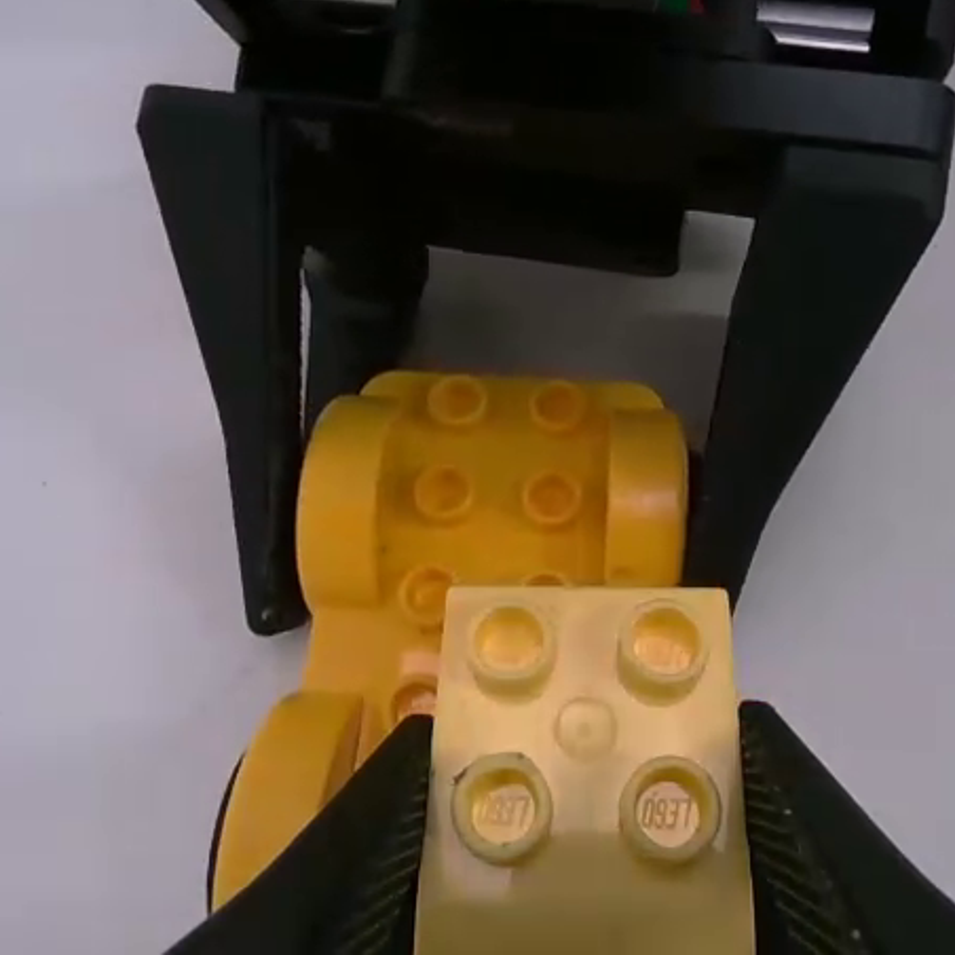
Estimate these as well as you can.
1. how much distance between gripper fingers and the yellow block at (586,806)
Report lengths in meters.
0.013 m
